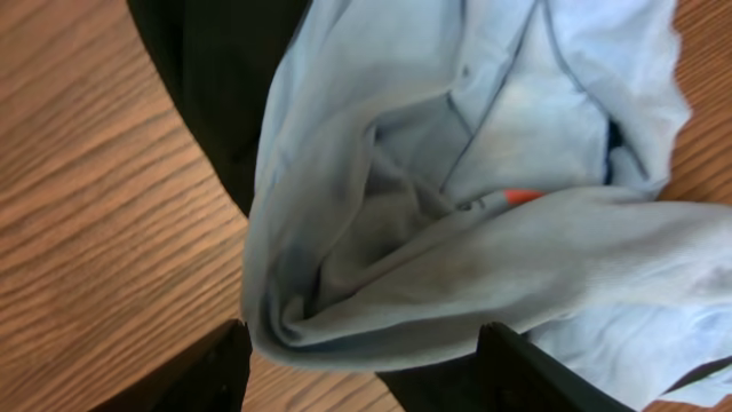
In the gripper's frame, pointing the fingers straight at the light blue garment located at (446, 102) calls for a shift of 0.038 m right and 0.043 m up.
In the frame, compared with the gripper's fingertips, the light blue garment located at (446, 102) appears higher.
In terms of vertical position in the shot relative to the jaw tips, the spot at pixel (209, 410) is further down.
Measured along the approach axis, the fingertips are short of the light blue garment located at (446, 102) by 0.105 m.
